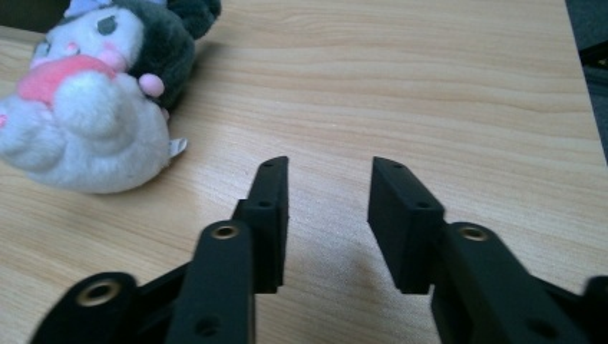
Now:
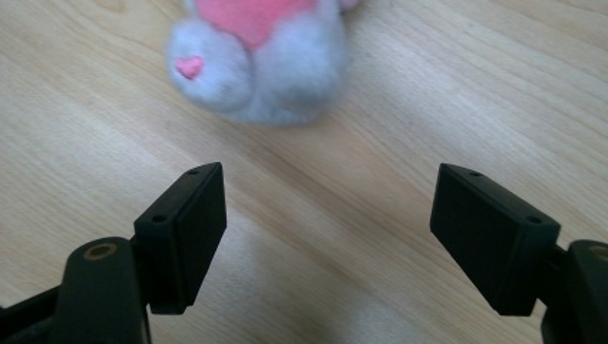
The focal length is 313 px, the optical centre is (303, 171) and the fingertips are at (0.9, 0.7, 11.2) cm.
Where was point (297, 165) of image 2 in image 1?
[146, 234]
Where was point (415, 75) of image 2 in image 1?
[245, 141]
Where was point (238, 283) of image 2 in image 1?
out of view
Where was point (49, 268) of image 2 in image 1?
out of view
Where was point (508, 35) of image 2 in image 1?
[307, 102]
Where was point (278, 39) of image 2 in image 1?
[63, 88]
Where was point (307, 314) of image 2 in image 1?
out of view
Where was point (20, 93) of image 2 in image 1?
out of view
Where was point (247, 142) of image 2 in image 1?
[97, 226]
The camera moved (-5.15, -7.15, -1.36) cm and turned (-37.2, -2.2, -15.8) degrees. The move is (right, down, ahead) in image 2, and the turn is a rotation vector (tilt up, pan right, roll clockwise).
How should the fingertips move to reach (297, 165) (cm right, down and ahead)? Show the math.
Same point in image 1: (146, 234)
Lens distortion: small
With the camera's turn undone = (146, 234) rotated by (37.2, 2.2, 15.8) degrees = (159, -29)
Disparity in y = -29 - 165 = -194 px
Pixels from centre = -29 - 171 = -200 px
Depth = (focal length * move down - pixels from centre * move ahead) / disparity = (313 * (-7.15) - (-200) * (-1.36)) / (-194) = (-2237.95 - 272) / (-194) = -2509.95 / (-194) = 12.9 cm
Right of the camera = (x - centre x) * depth / focal length = (297 - 303) * 12.9 / 313 = -0.2 cm
Down from the camera = (y - centre y) * depth / focal length = (165 - 171) * 12.9 / 313 = -0.2 cm
From the fingertips = (right, down, depth) - fingertips = (-0.2, -0.2, 12.9) - (0.9, 0.7, 11.2) = (-1.1, -0.9, 1.7) cm
If I closed now, would that point be between the fingertips? no
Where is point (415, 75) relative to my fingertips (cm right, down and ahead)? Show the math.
Same point in image 1: (245, 141)
Lens distortion: small
With the camera's turn undone = (245, 141) rotated by (37.2, 2.2, 15.8) degrees = (288, -135)
Disparity in y = -135 - 75 = -210 px
Pixels from centre = -135 - 171 = -306 px
Depth = (focal length * move down - pixels from centre * move ahead) / disparity = (313 * (-7.15) - (-306) * (-1.36)) / (-210) = (-2237.95 - 416.16) / (-210) = -2654.11 / (-210) = 12.6 cm
Right of the camera = (x - centre x) * depth / focal length = (415 - 303) * 12.6 / 313 = 4.5 cm
Down from the camera = (y - centre y) * depth / focal length = (75 - 171) * 12.6 / 313 = -3.9 cm
From the fingertips = (right, down, depth) - fingertips = (4.5, -3.9, 12.6) - (0.9, 0.7, 11.2) = (3.6, -4.6, 1.4) cm
If I closed now, would that point be between the fingertips? no
